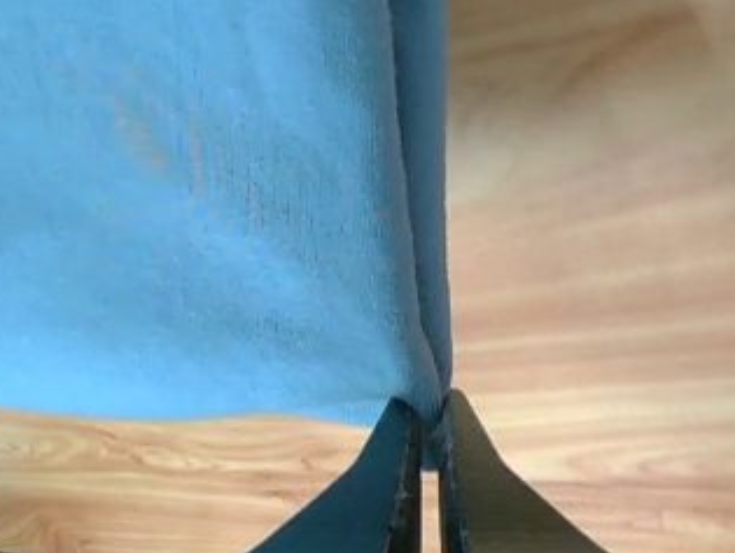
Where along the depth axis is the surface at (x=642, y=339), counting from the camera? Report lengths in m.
That's 0.205 m.
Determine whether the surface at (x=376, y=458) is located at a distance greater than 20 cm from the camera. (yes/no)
No
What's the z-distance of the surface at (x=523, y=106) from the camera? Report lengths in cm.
The depth is 18.6 cm.
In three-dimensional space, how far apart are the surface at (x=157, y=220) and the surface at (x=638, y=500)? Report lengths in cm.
About 14.3 cm.
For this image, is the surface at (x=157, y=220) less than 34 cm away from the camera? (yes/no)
Yes
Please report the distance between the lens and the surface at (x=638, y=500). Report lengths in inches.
9.3 in from the camera.
